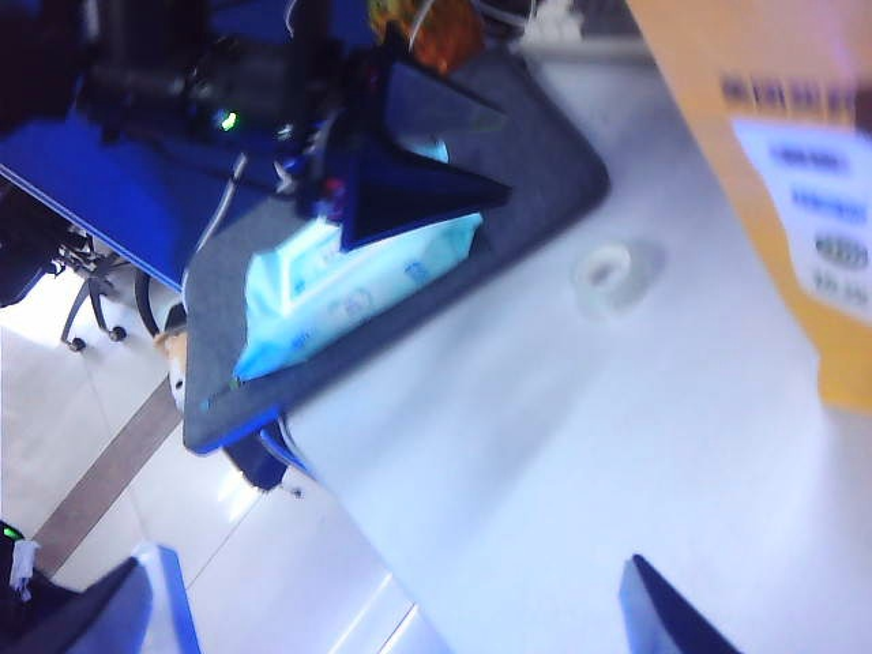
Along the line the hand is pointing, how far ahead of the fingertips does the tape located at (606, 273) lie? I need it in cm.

Roughly 30.7 cm

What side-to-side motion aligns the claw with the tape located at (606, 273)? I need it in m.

Right by 0.110 m

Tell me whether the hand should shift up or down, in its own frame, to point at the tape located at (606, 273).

Down

